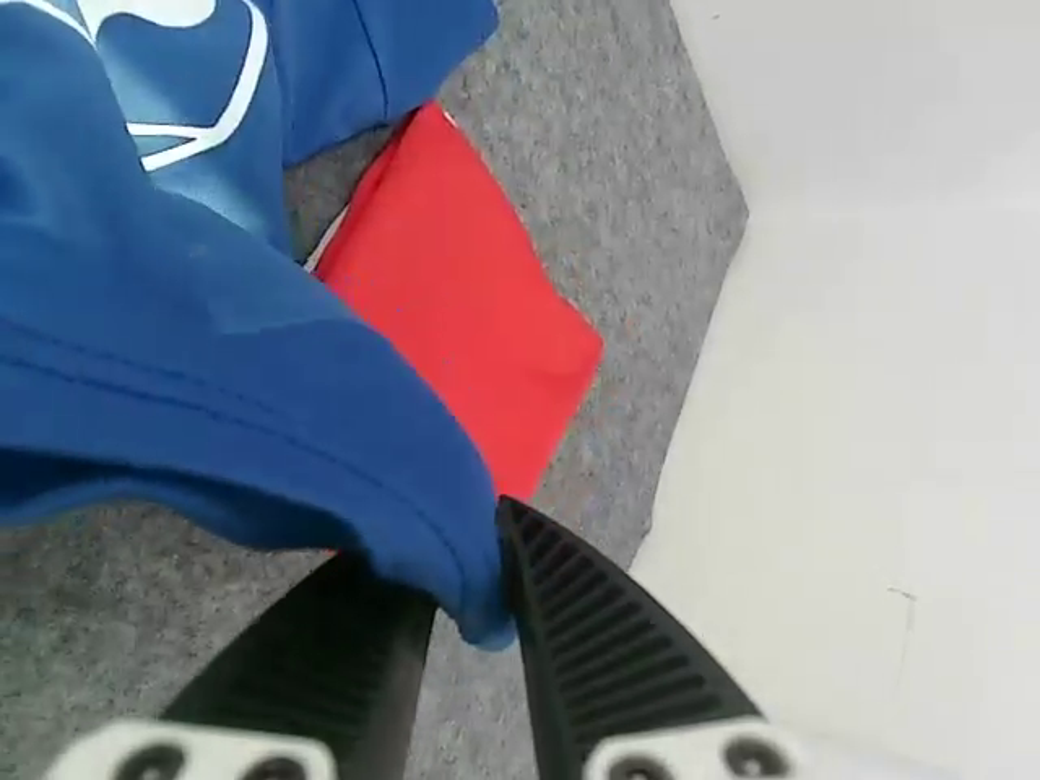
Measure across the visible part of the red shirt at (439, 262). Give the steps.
True size ≈ 14.0 cm
Edge pixels: (364, 173), (571, 419)
Apparent size = sqrt((571 - 364)^2 + (419 - 173)^2) = 322 px
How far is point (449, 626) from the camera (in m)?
0.378
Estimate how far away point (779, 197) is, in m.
0.636
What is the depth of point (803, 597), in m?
0.490
